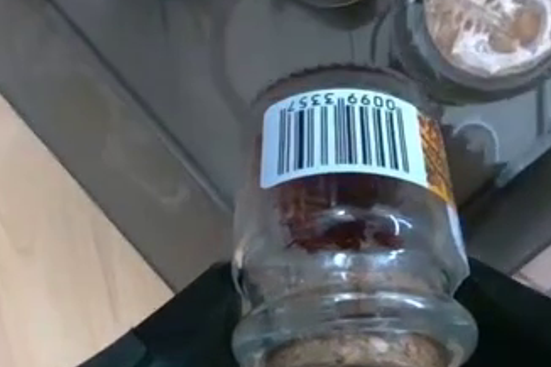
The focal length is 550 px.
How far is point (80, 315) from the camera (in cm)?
21.2
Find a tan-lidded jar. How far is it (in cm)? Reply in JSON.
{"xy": [355, 335], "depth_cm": 7.8}
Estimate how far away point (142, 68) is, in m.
0.19
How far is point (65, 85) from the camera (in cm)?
19.6
